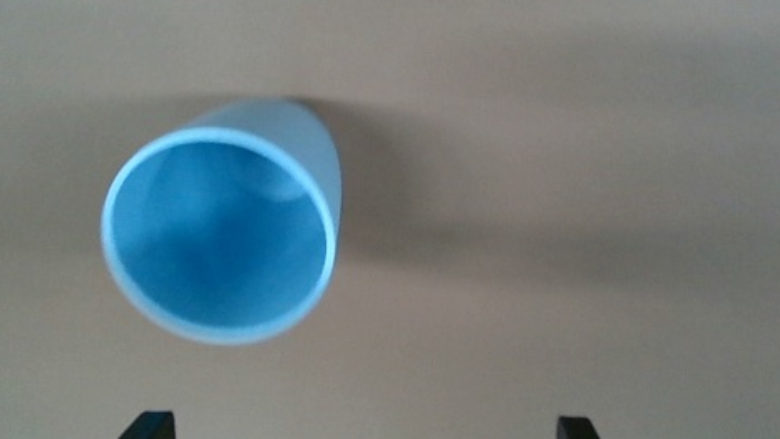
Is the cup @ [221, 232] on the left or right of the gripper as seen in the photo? Left, I think.
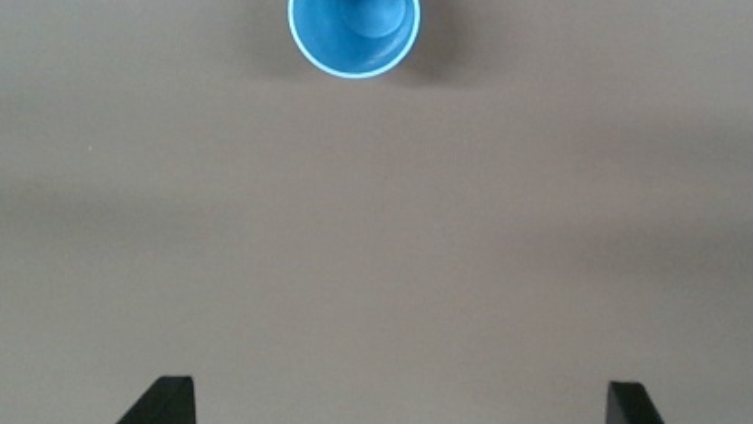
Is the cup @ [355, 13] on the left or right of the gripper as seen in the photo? Left, I think.
